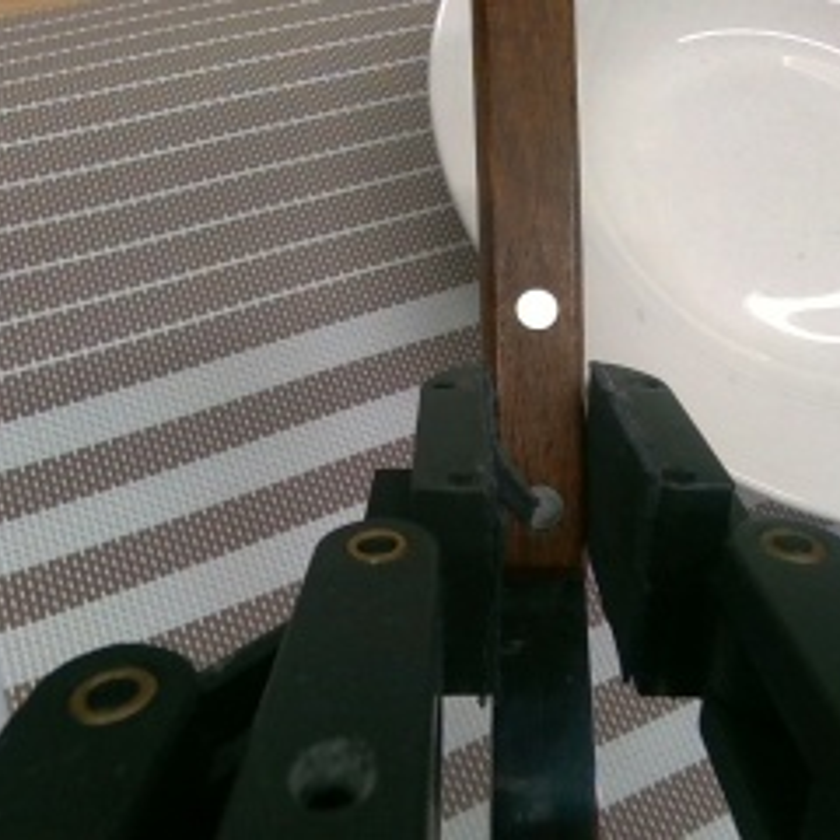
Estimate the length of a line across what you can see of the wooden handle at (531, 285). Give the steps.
Actual size ~ 1.3 cm
Endpoints: (483, 287), (577, 285)
Apparent size = sqrt((577 - 483)**2 + (287 - 285)**2) = 94 px
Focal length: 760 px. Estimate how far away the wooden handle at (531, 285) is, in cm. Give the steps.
Distance from the camera = focal length * actual size / apparent size = 760 * 1.3 / 94 = 10.5 cm
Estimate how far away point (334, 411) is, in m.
0.181
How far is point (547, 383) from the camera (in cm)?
10.2
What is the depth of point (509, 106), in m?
0.107
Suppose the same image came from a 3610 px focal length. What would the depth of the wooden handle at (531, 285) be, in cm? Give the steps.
Distance from the camera = focal length * actual size / apparent size = 3610 * 1.3 / 94 = 49.9 cm
